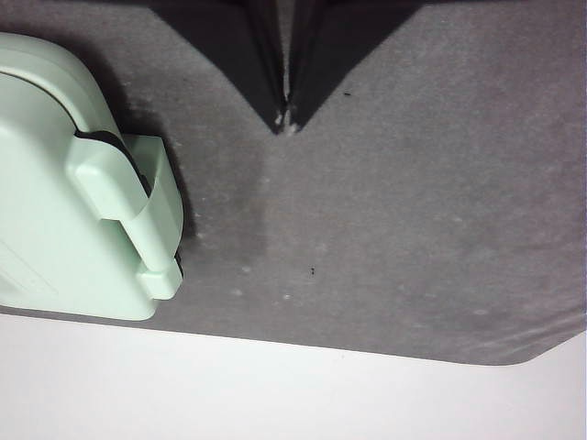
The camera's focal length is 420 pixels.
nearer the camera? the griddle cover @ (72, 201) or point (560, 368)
The griddle cover @ (72, 201) is closer to the camera.
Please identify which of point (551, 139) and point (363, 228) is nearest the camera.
Closer: point (551, 139)
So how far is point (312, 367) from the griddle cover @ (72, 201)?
They're about 52.9 cm apart.
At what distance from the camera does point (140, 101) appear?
27.8 cm.
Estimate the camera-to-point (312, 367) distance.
67.1 cm.
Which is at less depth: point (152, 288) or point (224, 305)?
The nearer one is point (152, 288).
